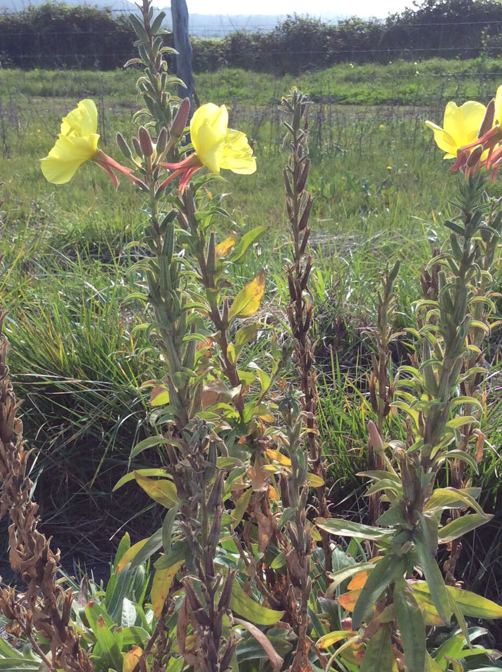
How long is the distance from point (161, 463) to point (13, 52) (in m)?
17.9

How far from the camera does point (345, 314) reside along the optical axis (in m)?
3.15

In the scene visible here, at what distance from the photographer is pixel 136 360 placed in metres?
2.75

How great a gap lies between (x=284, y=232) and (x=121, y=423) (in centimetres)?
155

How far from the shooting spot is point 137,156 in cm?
111

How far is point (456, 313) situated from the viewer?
3.56ft

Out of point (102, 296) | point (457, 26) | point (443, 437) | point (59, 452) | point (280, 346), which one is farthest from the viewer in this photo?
point (457, 26)

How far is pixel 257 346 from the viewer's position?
299 cm

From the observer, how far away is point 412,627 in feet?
3.89

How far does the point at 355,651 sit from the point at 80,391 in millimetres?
1655

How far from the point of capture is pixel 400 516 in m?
1.21

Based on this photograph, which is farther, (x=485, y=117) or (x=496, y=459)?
(x=496, y=459)

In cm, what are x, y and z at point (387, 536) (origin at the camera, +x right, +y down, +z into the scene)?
(24, 35, 126)

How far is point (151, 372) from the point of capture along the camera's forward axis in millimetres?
2676

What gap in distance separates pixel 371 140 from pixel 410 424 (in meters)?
6.01

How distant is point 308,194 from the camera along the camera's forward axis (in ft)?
5.24

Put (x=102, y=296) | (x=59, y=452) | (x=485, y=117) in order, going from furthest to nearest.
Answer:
1. (x=102, y=296)
2. (x=59, y=452)
3. (x=485, y=117)

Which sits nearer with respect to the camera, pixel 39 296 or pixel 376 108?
pixel 39 296

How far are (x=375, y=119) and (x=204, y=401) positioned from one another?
8.42m

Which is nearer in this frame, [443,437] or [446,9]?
[443,437]

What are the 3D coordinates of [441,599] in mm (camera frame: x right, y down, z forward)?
(300, 415, 1142)

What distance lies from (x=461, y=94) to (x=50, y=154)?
10168 mm

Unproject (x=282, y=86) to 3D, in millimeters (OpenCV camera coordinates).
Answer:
(574, -4459, 13370)
